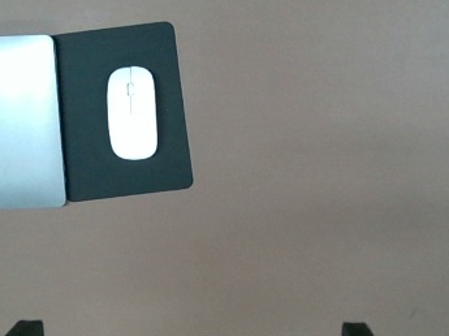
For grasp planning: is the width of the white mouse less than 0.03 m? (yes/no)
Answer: No
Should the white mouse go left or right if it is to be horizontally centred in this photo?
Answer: Right
